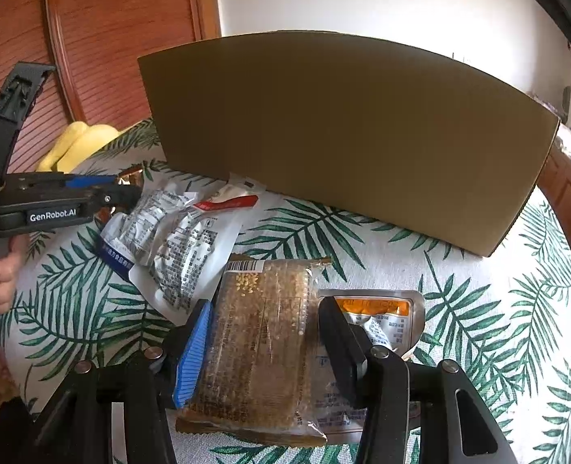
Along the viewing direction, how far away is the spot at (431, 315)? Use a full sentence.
The camera is separated from the spot at (431, 315) by 12.2 cm.
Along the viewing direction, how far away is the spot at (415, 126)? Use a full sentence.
The camera is separated from the spot at (415, 126) by 11.5 cm.
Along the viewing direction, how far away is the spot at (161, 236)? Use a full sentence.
The camera is separated from the spot at (161, 236) by 13.8 cm.
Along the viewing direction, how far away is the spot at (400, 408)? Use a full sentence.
The camera is separated from the spot at (400, 408) by 4.9 cm.
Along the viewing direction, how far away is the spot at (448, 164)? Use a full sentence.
The camera is separated from the spot at (448, 164) by 12.0 cm.
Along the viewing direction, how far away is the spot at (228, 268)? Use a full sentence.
The camera is separated from the spot at (228, 268) by 12.2 cm.
